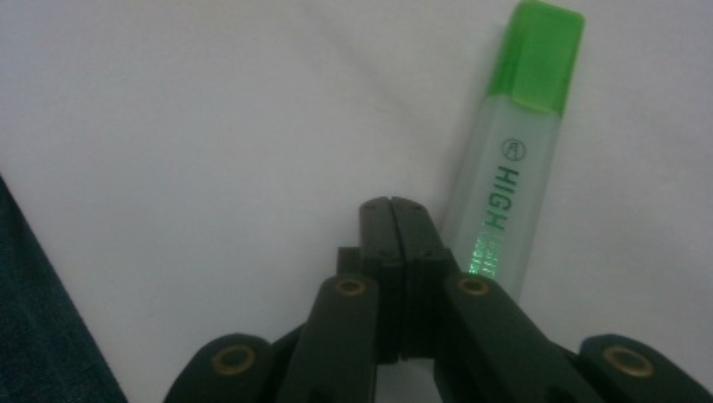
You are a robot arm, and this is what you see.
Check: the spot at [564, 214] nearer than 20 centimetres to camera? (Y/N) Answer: Y
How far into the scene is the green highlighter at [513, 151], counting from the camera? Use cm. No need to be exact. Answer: 11 centimetres
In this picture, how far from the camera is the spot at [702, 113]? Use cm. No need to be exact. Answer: 12 centimetres
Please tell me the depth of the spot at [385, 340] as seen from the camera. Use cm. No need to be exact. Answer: 8 centimetres
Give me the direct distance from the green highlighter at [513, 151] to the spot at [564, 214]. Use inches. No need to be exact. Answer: 1 inch
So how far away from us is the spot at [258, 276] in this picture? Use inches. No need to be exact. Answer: 4 inches
